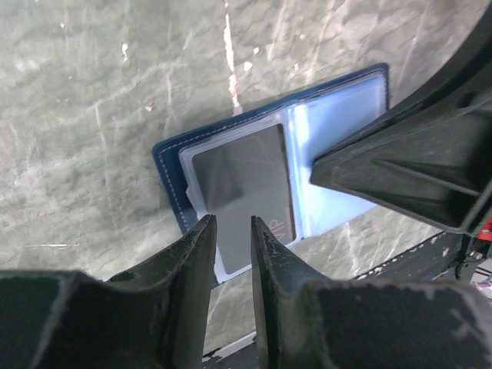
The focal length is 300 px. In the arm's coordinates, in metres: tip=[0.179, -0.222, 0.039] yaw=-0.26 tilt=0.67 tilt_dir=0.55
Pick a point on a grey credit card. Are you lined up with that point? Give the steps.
Grey credit card: at (241, 173)
Where the gripper would land if lowered straight down: (224, 202)
Error right in the picture ≈ 0.011 m
Error up in the picture ≈ 0.015 m
Picture right, in the arm's axes = (cos(yaw), sin(yaw)) = (cos(-0.26), sin(-0.26)) = (0.966, -0.257)
Picture up, in the arm's axes = (-sin(yaw), cos(yaw)) = (0.257, 0.966)
Move = error right × picture right + error up × picture up = 0.011 × (0.966, -0.257) + 0.015 × (0.257, 0.966) = (0.014, 0.012) m
Goal = tip + move = (0.179, -0.222) + (0.014, 0.012) = (0.193, -0.210) m
Distance to move = √(0.014² + 0.012²) = 0.018 m
Lined up (within 0.02 m)? 0.018 < 0.02, so yes
